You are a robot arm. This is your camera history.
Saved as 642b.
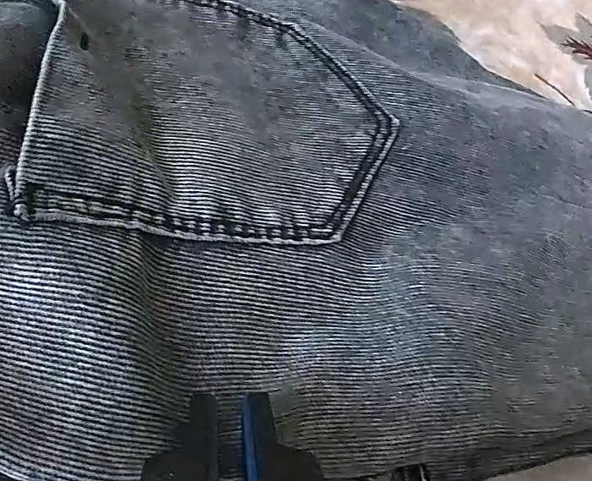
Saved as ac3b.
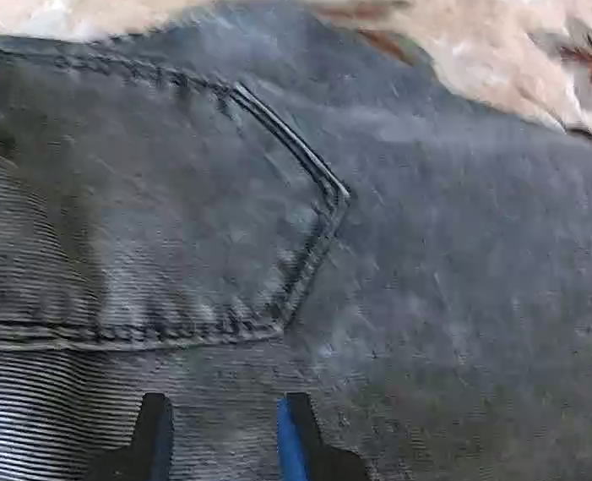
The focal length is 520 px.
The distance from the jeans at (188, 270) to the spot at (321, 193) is six centimetres.
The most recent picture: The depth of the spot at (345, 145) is twenty-one centimetres.
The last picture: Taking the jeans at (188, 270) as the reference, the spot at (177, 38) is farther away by five centimetres.
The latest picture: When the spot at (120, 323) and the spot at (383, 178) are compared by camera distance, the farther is the spot at (383, 178).
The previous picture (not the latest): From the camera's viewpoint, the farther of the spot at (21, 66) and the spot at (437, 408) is the spot at (437, 408).
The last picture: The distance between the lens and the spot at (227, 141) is nineteen centimetres.
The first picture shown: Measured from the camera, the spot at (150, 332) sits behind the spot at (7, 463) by three centimetres.
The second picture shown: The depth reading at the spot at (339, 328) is seventeen centimetres.
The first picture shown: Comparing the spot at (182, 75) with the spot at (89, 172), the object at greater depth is the spot at (182, 75).
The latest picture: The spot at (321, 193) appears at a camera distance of nineteen centimetres.
